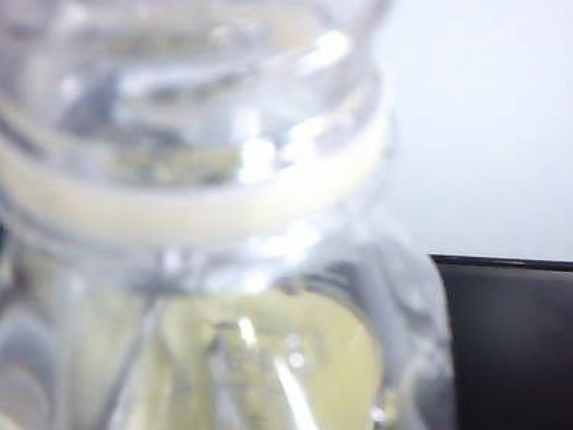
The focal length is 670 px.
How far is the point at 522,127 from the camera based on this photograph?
1.116 feet

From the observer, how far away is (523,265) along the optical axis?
0.21 m

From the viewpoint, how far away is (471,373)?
20.1cm

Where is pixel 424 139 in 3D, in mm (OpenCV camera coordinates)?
(69, -38, 340)

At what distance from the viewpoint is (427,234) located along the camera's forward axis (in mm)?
329

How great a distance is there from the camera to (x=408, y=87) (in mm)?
346

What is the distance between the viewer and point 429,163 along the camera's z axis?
0.34 metres

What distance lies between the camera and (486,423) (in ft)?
0.64

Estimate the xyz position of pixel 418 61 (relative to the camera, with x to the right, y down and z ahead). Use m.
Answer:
(0.067, -0.078, 0.349)

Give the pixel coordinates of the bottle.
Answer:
(201,297)

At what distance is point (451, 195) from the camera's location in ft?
1.09
